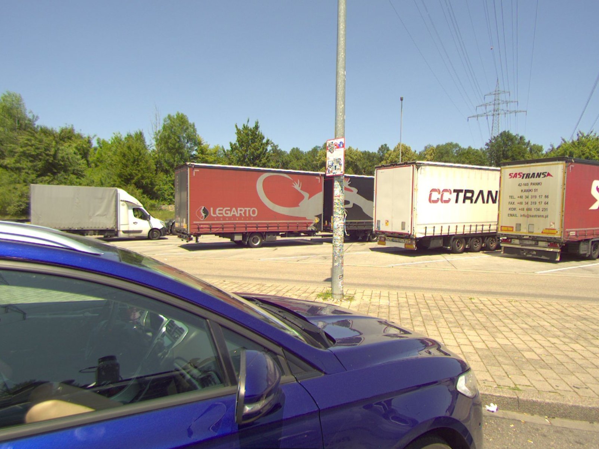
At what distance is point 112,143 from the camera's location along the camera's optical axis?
1632 inches

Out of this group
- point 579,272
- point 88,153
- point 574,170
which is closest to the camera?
point 579,272

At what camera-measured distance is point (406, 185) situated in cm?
1612

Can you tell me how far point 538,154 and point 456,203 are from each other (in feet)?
97.0

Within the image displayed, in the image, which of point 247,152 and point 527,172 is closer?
point 527,172

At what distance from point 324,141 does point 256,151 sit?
3811 cm

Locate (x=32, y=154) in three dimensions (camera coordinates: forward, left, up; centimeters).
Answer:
(3617, 2674, 675)

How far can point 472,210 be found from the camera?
1816cm

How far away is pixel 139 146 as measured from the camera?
42.5m

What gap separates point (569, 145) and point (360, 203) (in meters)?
28.4

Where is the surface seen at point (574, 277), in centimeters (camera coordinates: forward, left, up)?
(1064, -778, -145)

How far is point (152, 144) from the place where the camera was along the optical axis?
4797 cm

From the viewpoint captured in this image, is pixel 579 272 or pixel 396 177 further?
pixel 396 177

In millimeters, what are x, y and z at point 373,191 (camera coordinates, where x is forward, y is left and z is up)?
(17810, -3558, 1511)

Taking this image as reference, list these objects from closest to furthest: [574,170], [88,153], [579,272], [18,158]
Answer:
[579,272] < [574,170] < [18,158] < [88,153]

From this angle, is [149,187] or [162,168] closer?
[149,187]

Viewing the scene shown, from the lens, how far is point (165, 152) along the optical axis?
40068 mm

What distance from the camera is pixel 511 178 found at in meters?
16.1

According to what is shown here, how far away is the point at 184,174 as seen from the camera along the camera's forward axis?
17.2 metres

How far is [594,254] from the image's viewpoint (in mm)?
16978

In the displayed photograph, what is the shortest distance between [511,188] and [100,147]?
42034mm

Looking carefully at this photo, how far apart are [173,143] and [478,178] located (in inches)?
1254

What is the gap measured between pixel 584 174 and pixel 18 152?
1759 inches
